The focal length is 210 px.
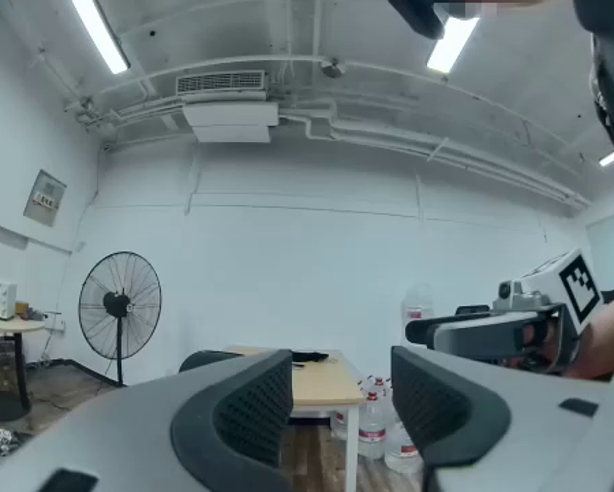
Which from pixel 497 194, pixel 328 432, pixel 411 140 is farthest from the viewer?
pixel 497 194

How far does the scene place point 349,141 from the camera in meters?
2.010

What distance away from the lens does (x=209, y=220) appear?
226.4cm

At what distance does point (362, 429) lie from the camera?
46.79 inches

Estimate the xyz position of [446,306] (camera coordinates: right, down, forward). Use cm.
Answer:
(155.1, 68.7, 192.5)

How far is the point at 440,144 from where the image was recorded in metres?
1.781

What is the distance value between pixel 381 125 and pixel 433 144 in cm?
65.2

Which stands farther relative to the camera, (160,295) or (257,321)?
(257,321)

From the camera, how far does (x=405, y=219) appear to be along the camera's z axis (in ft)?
7.272

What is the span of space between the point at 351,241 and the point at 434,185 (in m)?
1.432

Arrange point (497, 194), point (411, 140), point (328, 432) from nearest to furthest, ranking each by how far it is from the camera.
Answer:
1. point (328, 432)
2. point (411, 140)
3. point (497, 194)

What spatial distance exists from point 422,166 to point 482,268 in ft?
5.214

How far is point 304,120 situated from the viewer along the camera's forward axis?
1.906 metres

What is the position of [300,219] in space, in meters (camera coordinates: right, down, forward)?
(-0.070, -0.289, 2.240)

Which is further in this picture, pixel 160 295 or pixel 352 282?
pixel 352 282

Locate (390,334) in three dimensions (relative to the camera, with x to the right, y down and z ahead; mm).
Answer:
(837, 908, 1882)

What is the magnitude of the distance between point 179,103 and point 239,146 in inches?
35.94

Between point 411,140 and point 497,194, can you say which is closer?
point 411,140

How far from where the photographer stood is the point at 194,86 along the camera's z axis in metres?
1.644

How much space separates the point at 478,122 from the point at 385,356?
3.249 m

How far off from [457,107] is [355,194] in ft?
6.199

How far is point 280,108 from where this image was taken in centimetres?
190.7

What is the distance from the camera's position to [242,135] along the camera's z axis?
2222 millimetres
